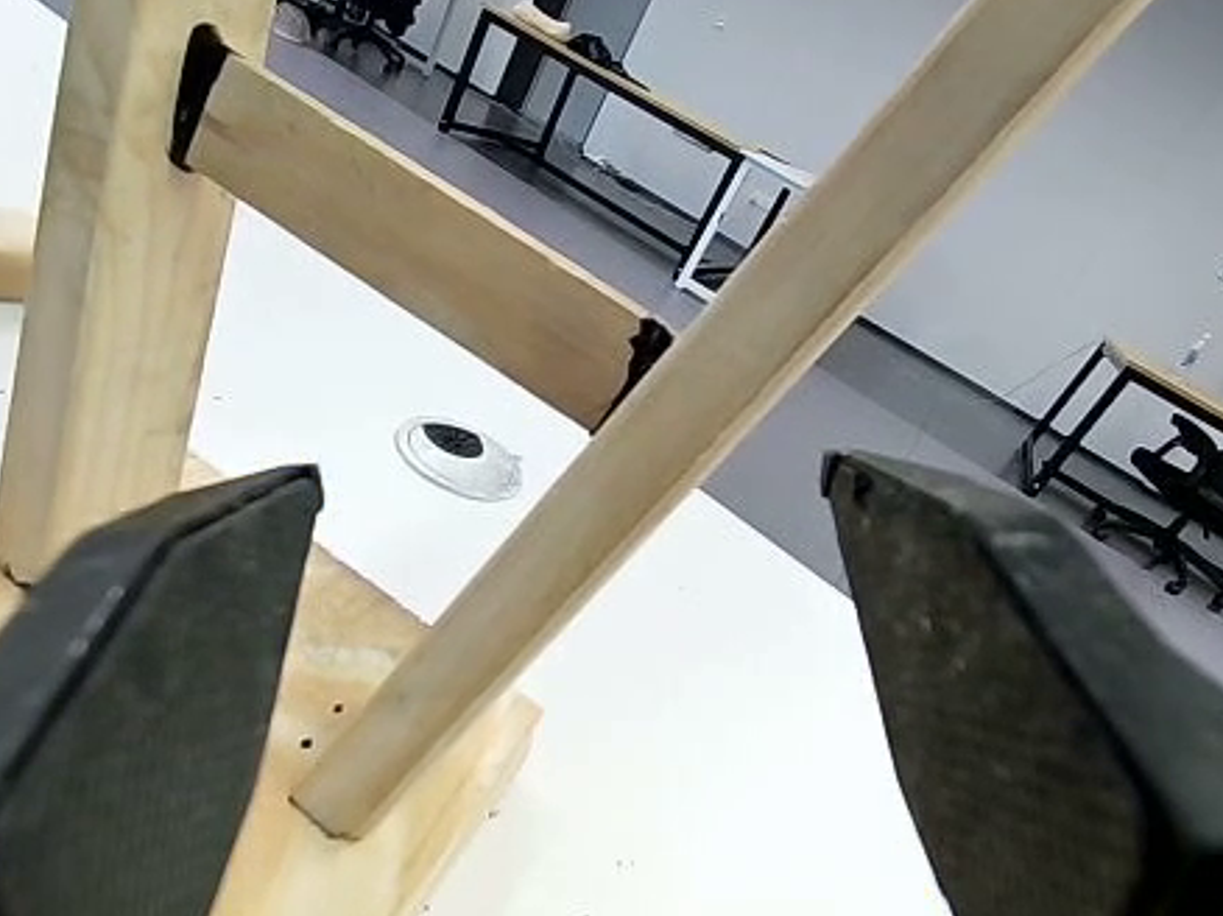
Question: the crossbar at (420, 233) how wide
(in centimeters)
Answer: Just about 2.6cm.

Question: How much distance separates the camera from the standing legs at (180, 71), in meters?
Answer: That's 0.171m.

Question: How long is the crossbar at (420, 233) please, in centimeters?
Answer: 9.9cm.

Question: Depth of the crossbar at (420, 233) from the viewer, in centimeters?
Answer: Its depth is about 16.6cm.

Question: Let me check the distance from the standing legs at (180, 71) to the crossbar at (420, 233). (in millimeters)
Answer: Around 59mm.

